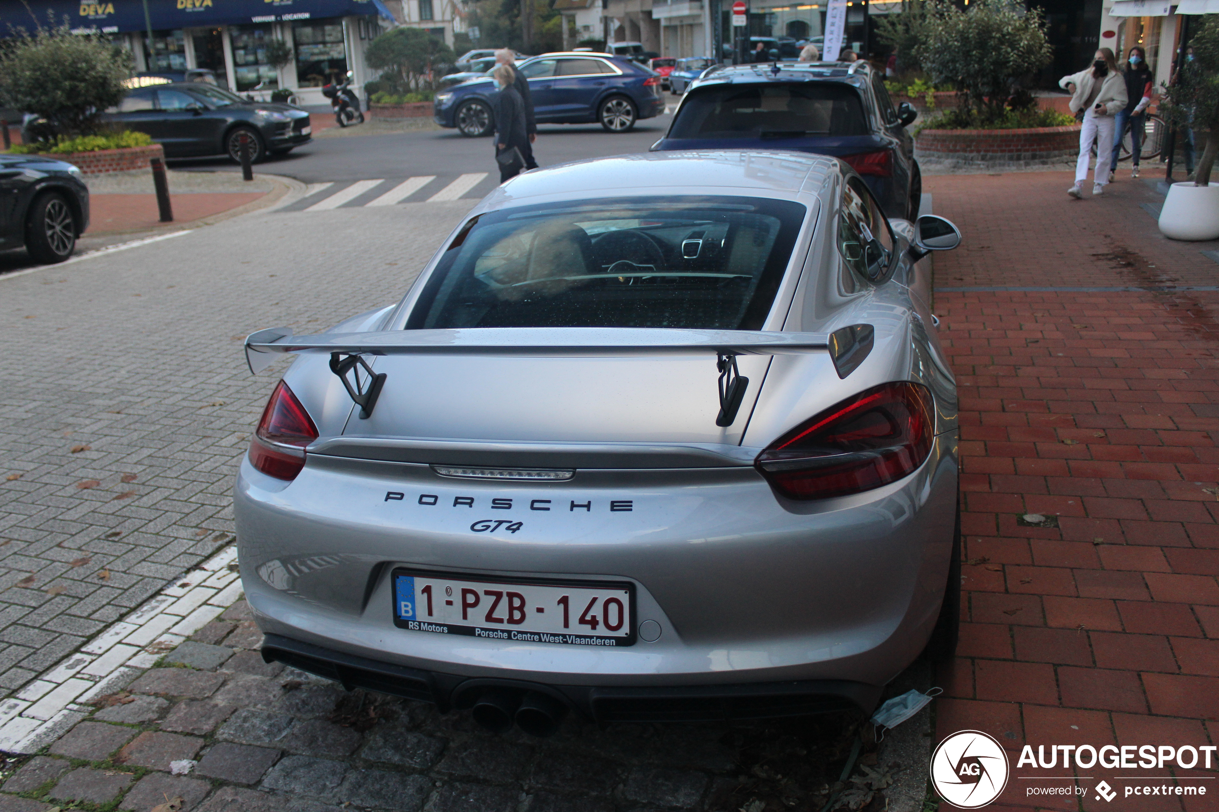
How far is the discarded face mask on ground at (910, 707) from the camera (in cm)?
275.8
